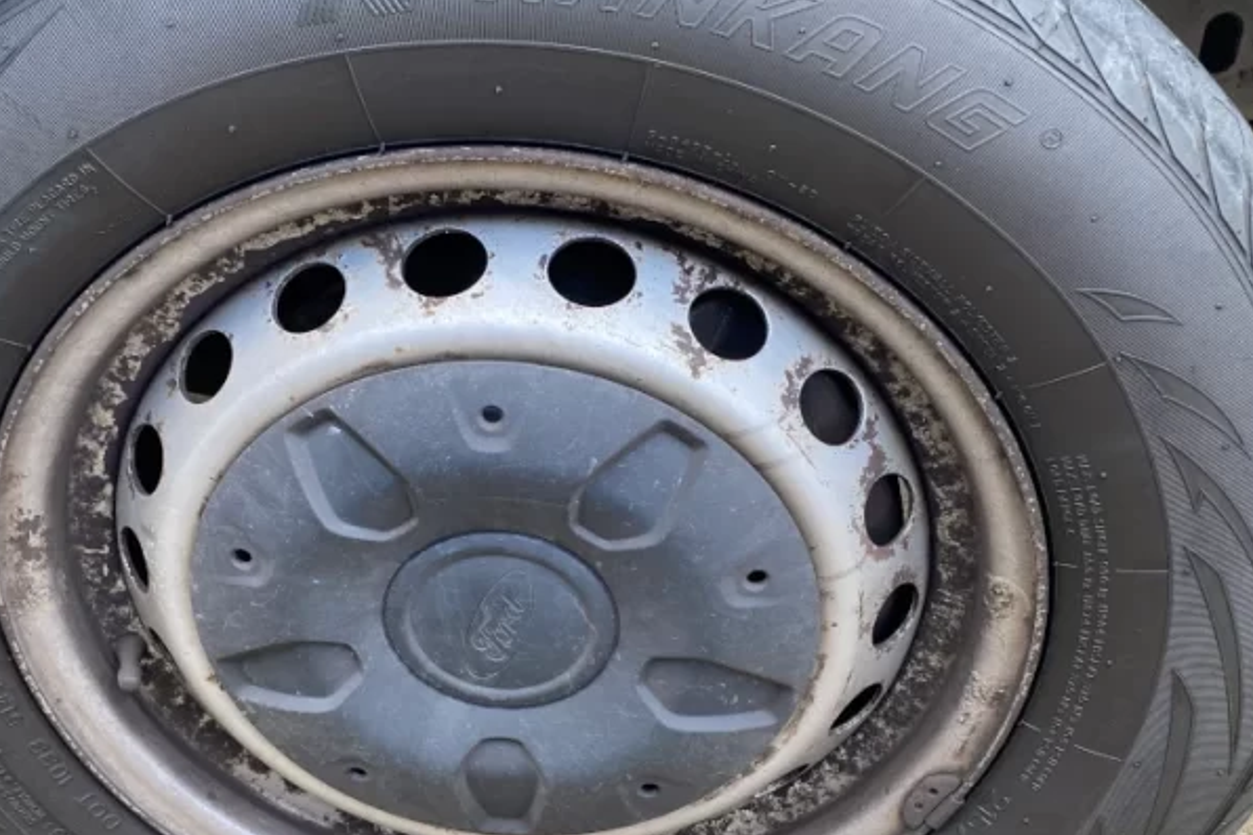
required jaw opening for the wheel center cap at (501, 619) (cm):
9.3
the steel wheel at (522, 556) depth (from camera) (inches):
30.2
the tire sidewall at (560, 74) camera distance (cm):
69.3
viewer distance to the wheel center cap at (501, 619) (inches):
30.6
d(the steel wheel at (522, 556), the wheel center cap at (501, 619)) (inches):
1.1
